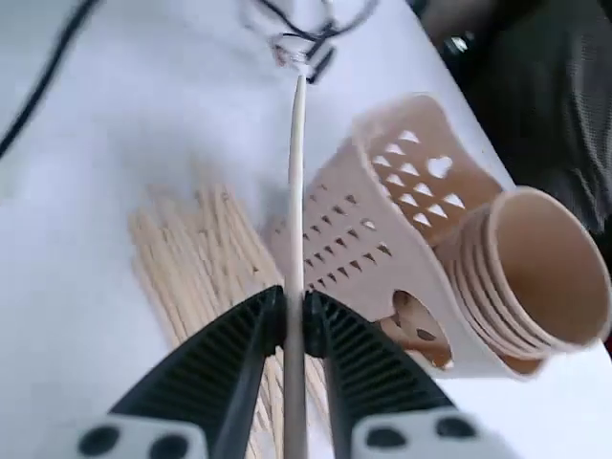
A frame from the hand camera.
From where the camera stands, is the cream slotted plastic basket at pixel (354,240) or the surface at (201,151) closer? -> cream slotted plastic basket at pixel (354,240)
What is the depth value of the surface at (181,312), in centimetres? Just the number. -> 29.8
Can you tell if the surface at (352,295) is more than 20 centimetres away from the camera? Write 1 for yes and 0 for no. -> 1
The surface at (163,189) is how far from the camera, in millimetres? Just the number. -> 322
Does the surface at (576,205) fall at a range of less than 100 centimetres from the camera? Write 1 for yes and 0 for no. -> 1
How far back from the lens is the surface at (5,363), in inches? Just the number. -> 9.8
